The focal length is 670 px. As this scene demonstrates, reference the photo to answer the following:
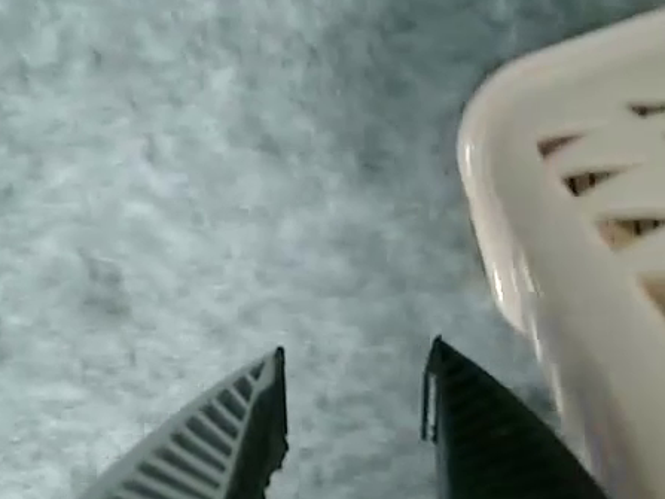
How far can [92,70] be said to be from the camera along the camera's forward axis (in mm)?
152

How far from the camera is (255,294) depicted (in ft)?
0.576

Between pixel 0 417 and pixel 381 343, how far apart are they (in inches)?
4.51

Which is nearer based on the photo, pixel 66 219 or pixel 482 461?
pixel 482 461

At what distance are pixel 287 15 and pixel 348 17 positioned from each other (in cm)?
1.3

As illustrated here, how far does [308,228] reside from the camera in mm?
168

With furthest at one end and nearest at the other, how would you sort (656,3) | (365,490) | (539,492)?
(365,490) > (656,3) > (539,492)

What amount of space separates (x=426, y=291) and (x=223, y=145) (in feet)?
0.205

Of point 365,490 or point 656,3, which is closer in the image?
point 656,3

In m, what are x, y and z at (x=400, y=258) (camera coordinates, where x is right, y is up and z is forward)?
(0.017, -0.002, 0.170)

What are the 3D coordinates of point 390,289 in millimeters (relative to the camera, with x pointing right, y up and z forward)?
(15, -10, 174)

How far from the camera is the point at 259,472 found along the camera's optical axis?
10.6 centimetres

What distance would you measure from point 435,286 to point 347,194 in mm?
33

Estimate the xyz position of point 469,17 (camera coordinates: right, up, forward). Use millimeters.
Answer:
(30, 51, 150)

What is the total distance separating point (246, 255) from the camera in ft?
0.563

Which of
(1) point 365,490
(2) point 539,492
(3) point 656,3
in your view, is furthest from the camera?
(1) point 365,490

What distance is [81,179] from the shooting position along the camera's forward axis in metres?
0.165

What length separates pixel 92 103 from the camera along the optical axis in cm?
15.6

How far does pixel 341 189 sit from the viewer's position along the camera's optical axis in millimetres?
164

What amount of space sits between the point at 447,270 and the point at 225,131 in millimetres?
65

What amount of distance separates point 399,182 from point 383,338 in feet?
0.142

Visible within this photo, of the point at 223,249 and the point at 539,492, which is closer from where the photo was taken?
the point at 539,492

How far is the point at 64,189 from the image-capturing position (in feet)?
0.545
